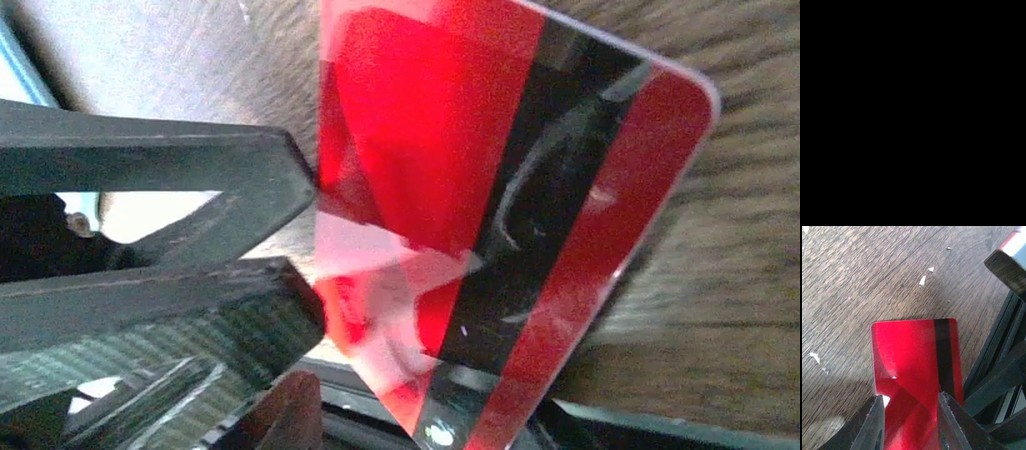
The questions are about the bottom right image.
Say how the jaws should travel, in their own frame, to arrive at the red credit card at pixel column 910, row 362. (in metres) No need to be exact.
0.00 m left, 0.01 m up, 0.02 m forward
